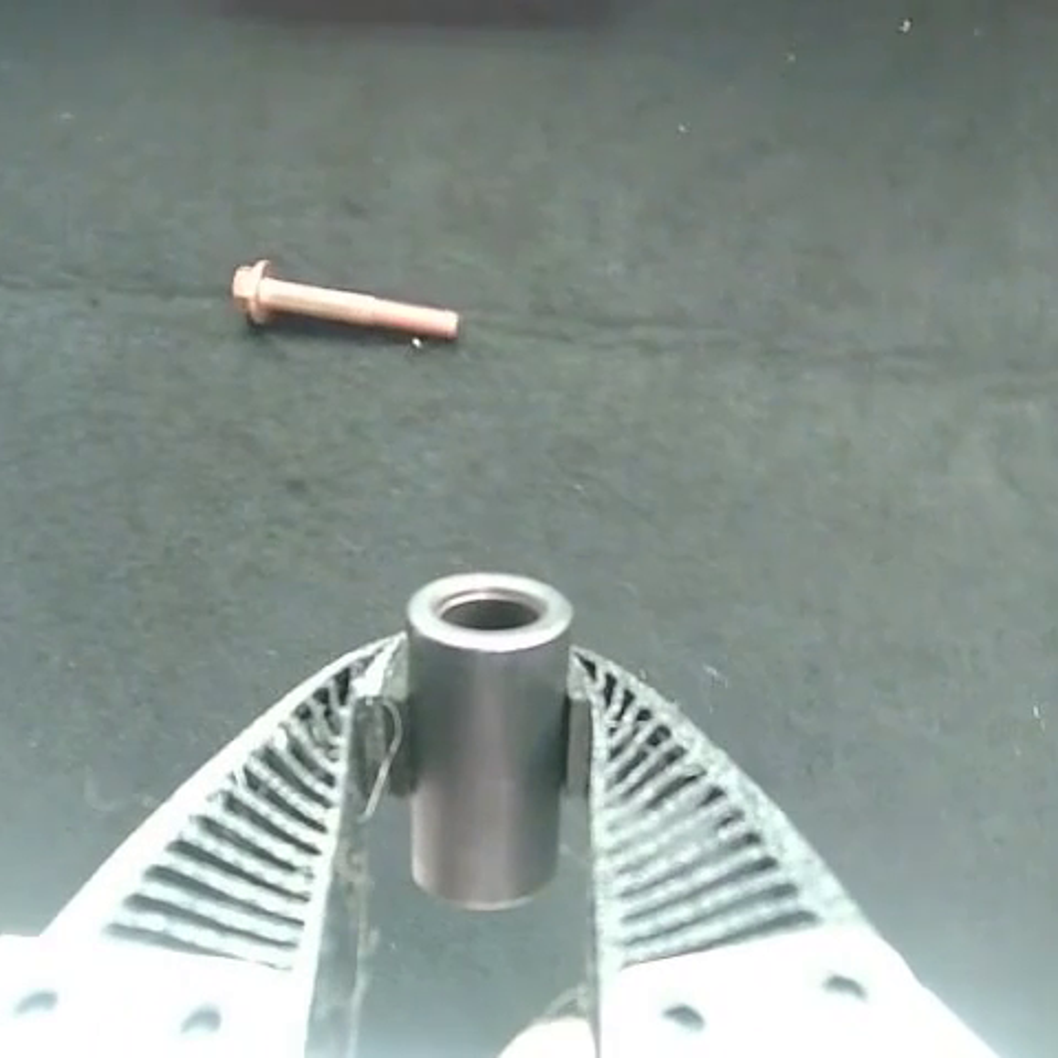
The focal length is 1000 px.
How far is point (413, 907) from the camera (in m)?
0.290
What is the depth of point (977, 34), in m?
0.366
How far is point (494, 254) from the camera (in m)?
0.361
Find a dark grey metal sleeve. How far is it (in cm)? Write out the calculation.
Pixel: (490, 761)
Opposite edges: (490, 574), (490, 909)
Span in the image = 909 − 574 = 335 px
Real span ≈ 4.3 cm
Distance from the camera = focal length × real span ÷ span in the image = 1000 × 4.3 ÷ 335 = 12.8 cm
